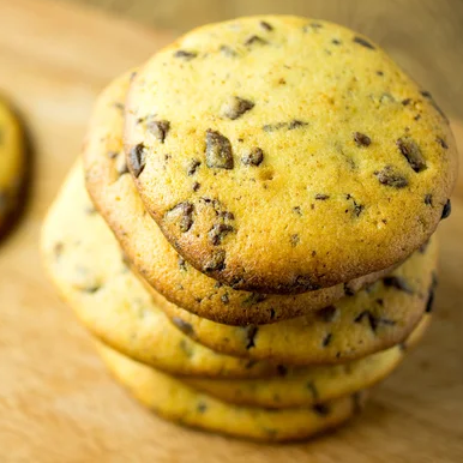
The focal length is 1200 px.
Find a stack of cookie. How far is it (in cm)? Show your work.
Position in the image: (254, 224)
Edges: (172, 419), (337, 26)
Apparent size = sqrt((337 - 172)^2 + (419 - 26)^2) = 426 px
Real size: about 9.9 cm
Distance from the camera = focal length * real size / apparent size = 1200 * 9.9 / 426 = 27.9 cm
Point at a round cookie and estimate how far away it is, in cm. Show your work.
Position in the image: (287, 152)
Edges: (126, 112), (448, 193)
Apparent size = sqrt((448 - 126)^2 + (193 - 112)^2) = 332 px
Real size: about 7.4 cm
Distance from the camera = focal length * real size / apparent size = 1200 * 7.4 / 332 = 26.7 cm
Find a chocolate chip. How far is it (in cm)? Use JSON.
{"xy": [284, 125], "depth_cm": 27.1}
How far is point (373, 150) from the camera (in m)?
0.272
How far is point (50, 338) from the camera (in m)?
0.346
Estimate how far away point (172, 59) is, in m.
0.284
